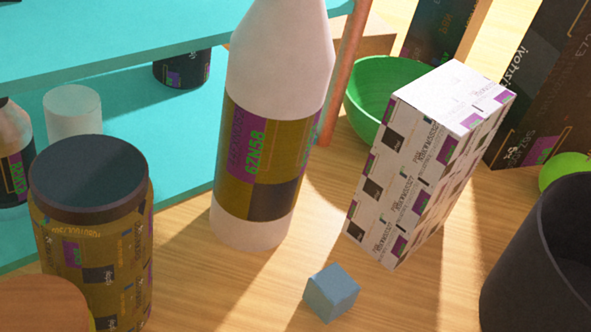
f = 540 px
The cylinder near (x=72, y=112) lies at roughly 476 millimetres from the camera.
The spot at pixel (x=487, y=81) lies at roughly 449 millimetres from the camera.
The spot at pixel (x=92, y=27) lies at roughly 381 millimetres from the camera.
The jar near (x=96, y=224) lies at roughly 298 millimetres from the camera.
